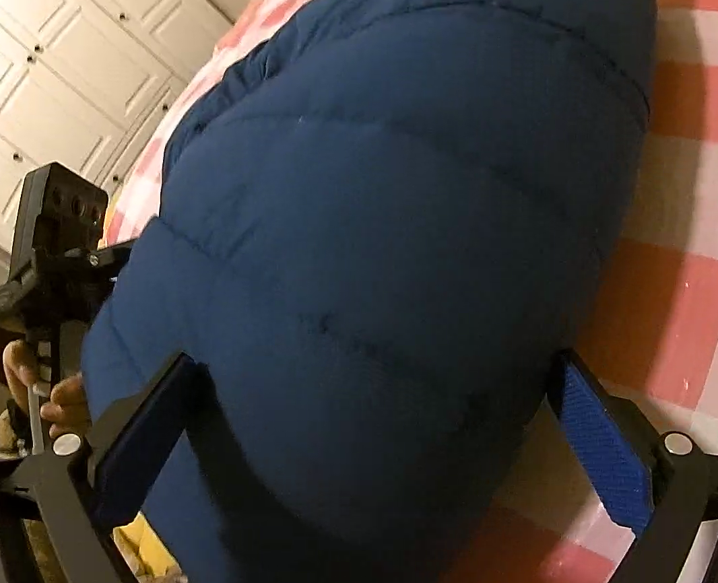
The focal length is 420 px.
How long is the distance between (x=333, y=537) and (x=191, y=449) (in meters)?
0.05

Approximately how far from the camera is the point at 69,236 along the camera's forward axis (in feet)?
0.85

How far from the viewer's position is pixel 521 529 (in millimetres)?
123

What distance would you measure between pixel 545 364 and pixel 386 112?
82mm

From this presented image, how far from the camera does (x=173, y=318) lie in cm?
12.2

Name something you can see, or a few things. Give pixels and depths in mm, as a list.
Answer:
- jacket [407,167]: 99 mm

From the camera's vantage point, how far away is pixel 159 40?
1.63 meters

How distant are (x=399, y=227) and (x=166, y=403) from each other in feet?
0.23

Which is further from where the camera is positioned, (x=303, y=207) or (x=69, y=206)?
(x=69, y=206)

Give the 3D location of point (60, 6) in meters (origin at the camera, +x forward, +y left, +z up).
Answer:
(1.261, 1.500, 1.319)

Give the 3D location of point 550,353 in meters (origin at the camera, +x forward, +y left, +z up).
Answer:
(0.106, -0.053, -0.018)

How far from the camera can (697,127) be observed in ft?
0.45

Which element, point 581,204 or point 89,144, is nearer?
point 581,204

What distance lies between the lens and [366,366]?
0.311ft

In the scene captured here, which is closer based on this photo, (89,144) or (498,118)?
(498,118)

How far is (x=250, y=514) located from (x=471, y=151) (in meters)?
0.11

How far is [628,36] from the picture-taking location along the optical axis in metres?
0.11

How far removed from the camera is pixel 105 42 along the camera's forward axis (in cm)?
148.3
